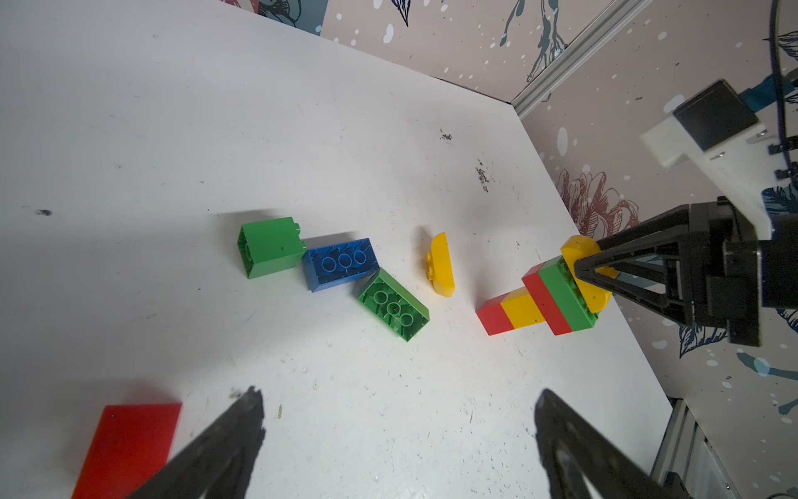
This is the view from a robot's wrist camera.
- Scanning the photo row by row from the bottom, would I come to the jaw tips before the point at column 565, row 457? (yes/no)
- No.
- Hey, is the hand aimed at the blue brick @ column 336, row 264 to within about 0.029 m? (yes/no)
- no
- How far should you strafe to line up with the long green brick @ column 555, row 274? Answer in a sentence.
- To line the gripper up with the long green brick @ column 555, row 274, it needs to move 0.154 m to the right.
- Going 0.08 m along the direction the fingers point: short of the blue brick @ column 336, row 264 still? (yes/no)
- yes
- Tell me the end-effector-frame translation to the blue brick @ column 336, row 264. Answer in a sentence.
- In the gripper's own frame, the offset from the fingertips to the blue brick @ column 336, row 264 is 0.054 m to the left, 0.041 m down and 0.155 m forward.
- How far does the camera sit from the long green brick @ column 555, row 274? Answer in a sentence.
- The long green brick @ column 555, row 274 is at a depth of 0.272 m.
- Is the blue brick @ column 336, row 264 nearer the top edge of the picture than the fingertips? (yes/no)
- Yes.
